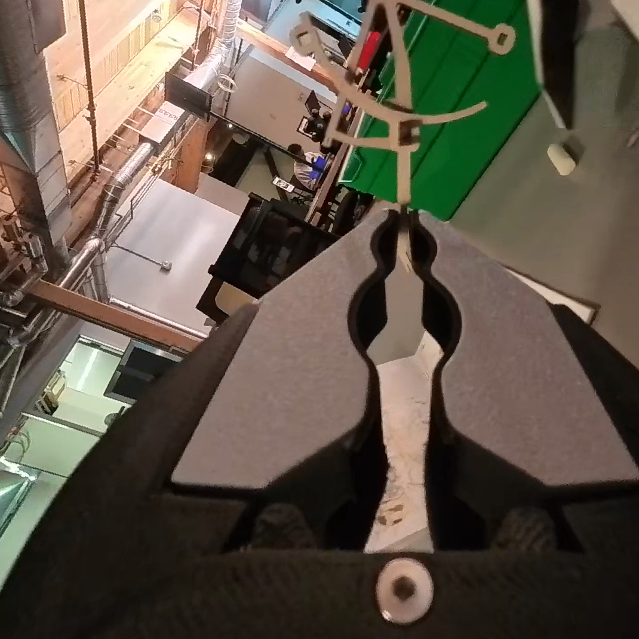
The point at <268, 444> appears at a camera distance of 7.4 centimeters.
Taking depth into account, the point at <226, 304> and the point at <54, 150> are 237.6 centimeters apart.
Seen from the camera, the point at <226, 304> lies at a depth of 277.5 centimeters.
Measured from the camera, the point at <54, 150> sits behind the point at <232, 464> by 401.2 centimeters.
In this photo, of the point at <343, 227> and the point at <519, 140>, the more distant one is the point at <343, 227>.
The z-distance from the camera to the point at <553, 153> is 24.5 centimeters.
